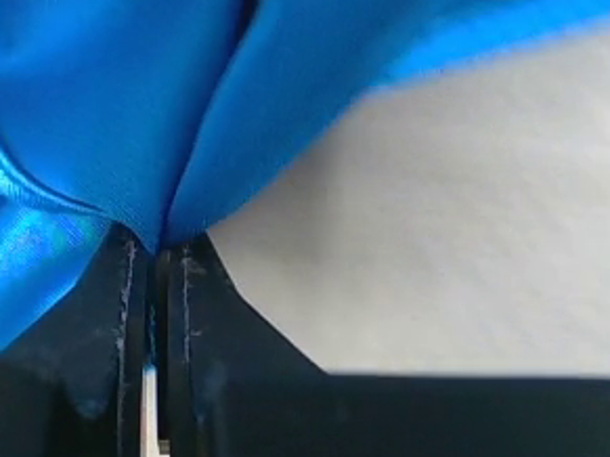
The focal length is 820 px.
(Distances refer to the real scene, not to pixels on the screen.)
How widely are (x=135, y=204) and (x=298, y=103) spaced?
33 mm

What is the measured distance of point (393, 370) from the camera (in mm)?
167

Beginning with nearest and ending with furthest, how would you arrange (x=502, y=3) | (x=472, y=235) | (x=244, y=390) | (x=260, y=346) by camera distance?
(x=244, y=390) < (x=260, y=346) < (x=502, y=3) < (x=472, y=235)

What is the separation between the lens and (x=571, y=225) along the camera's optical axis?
15.1cm

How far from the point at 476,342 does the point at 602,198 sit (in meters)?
0.035

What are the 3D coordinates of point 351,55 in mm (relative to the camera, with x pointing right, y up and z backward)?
(7, 28, -134)

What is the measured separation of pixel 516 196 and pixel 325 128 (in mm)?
35

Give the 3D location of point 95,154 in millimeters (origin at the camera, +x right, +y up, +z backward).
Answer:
(-36, 13, -139)

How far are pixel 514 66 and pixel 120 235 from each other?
71 millimetres

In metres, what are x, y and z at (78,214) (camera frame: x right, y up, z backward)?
(-0.040, 0.002, -0.143)

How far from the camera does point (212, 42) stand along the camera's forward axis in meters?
0.133

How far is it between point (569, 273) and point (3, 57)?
10.7 centimetres

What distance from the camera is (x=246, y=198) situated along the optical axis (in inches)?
5.76

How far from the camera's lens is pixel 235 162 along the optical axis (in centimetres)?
14.0

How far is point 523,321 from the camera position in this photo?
0.160 meters

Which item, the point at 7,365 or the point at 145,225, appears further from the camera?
the point at 145,225

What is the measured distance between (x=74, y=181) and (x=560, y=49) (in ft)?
0.275

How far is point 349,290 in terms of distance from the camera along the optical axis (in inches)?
6.28

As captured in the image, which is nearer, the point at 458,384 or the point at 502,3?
the point at 458,384

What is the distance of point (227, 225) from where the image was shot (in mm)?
155

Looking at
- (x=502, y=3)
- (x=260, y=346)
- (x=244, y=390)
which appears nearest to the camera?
(x=244, y=390)

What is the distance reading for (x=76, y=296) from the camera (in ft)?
0.344

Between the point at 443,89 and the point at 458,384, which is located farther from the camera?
the point at 443,89
